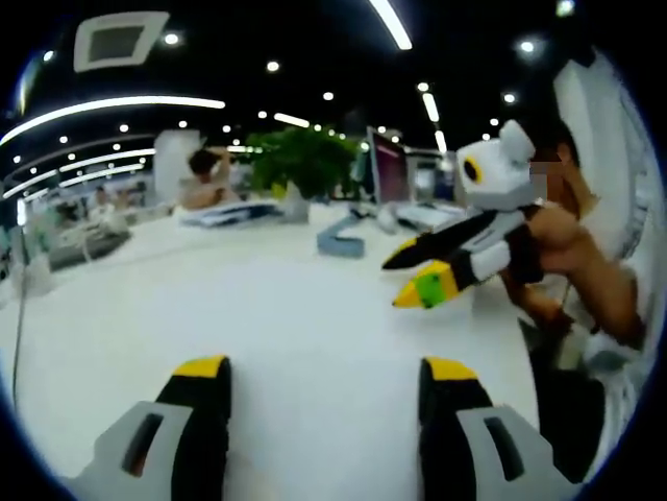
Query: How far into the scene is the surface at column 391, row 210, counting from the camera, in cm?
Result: 50.8 centimeters
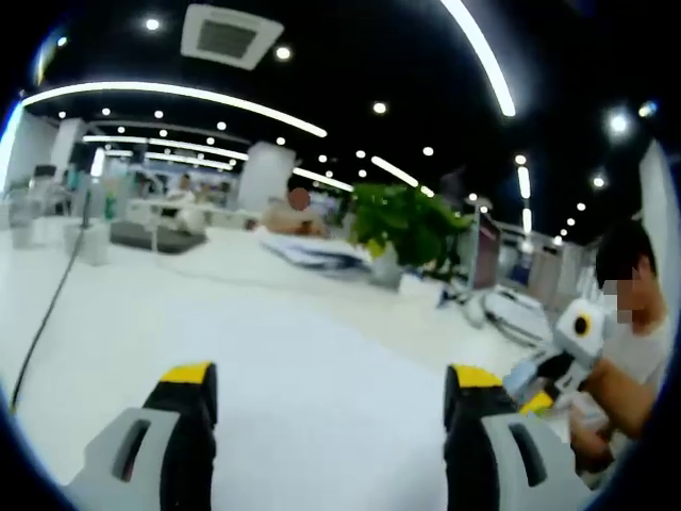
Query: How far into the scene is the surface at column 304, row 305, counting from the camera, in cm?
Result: 33.6 centimeters
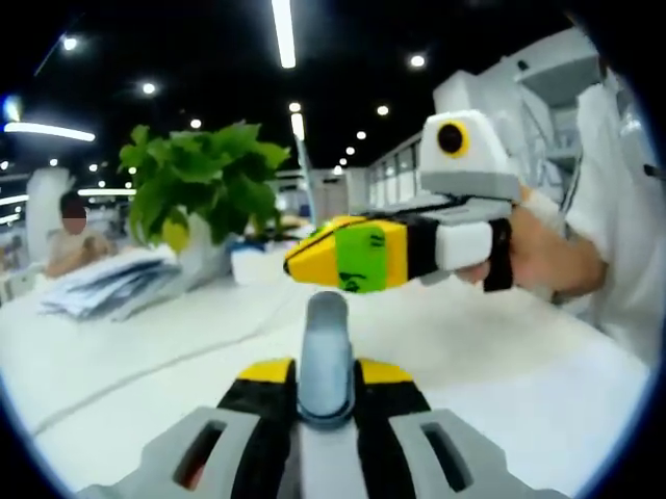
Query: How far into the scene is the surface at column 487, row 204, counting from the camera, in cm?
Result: 11.0 centimeters
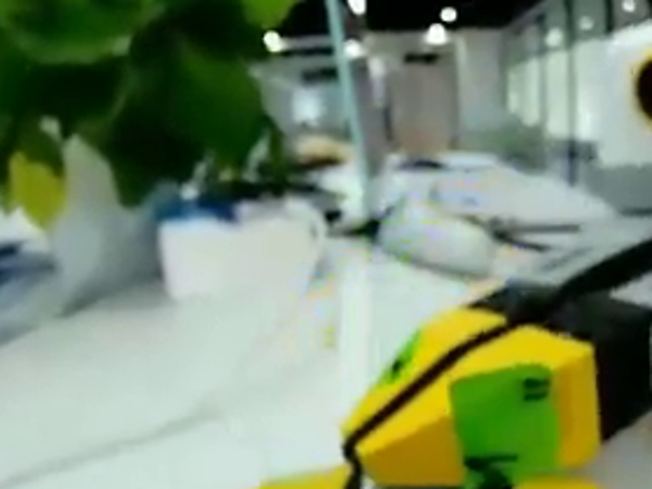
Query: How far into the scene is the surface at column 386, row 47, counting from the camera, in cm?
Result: 611.3 centimeters
